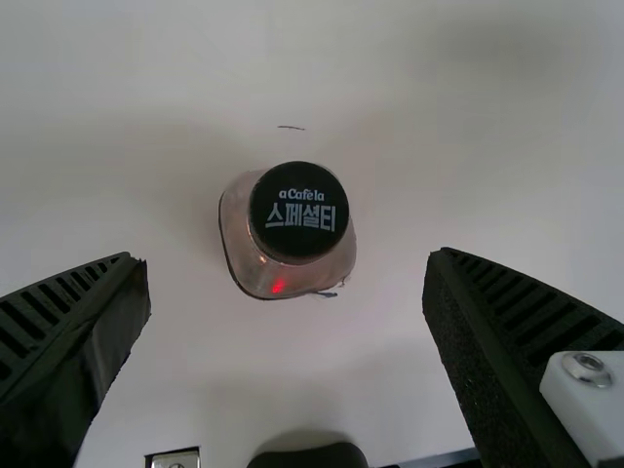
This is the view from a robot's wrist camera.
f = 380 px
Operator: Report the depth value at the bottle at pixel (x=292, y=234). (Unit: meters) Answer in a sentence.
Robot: The bottle at pixel (x=292, y=234) sits 0.143 metres from the camera.
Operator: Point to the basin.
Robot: I don't see any basin in this image.
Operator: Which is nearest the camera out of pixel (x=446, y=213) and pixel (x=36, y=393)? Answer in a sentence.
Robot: Of pixel (x=36, y=393) and pixel (x=446, y=213), the one nearer the lens is pixel (x=36, y=393).
